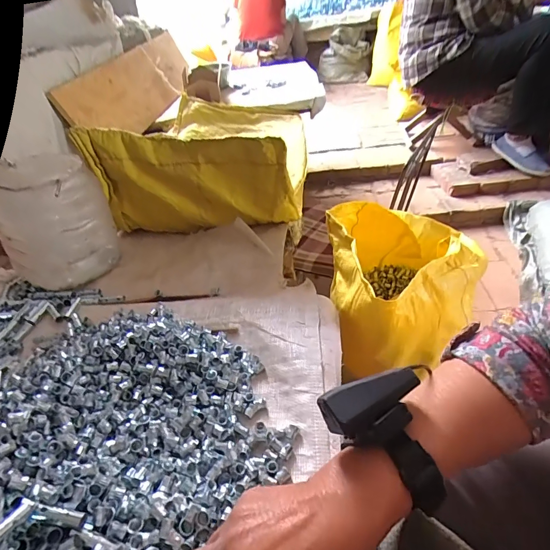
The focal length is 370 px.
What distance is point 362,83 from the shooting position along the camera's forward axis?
2336 millimetres

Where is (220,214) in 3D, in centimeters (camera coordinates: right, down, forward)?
(-9.1, -10.1, 62.1)

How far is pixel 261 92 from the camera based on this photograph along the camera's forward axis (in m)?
1.139

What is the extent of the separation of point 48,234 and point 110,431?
0.294 metres

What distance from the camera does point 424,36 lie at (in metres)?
1.390

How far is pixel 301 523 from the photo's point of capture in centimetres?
23.1

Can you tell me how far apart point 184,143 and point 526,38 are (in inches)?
63.11

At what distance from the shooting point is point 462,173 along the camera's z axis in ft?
5.199

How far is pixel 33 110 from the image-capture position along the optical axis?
28.35 inches

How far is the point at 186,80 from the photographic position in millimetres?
1079

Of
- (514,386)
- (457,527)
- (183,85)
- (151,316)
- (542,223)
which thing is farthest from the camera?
(542,223)

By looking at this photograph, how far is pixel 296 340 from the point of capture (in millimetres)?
439

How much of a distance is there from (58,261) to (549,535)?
0.626 m

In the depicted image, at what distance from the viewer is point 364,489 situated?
0.795 feet

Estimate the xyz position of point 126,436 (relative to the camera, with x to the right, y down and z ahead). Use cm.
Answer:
(-14.3, 15.6, 35.8)

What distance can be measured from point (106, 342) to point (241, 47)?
64.38 inches

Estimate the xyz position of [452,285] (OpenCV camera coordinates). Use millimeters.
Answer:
(229, 14, 478)

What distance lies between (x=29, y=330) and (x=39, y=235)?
0.127 metres

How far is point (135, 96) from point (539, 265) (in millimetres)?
1267

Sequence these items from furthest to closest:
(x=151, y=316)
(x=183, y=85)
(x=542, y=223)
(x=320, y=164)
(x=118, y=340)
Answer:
(x=320, y=164) > (x=542, y=223) > (x=183, y=85) > (x=151, y=316) > (x=118, y=340)

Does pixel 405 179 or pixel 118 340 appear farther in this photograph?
pixel 405 179

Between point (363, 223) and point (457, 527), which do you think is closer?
point (457, 527)

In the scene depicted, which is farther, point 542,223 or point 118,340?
point 542,223
